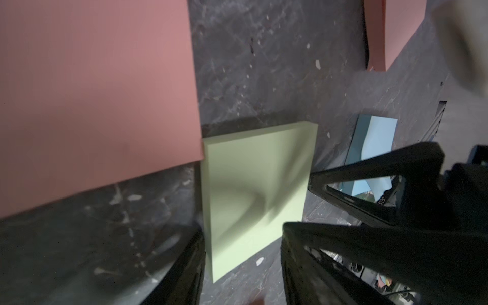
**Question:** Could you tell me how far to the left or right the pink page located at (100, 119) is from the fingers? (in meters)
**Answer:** That's 0.046 meters left.

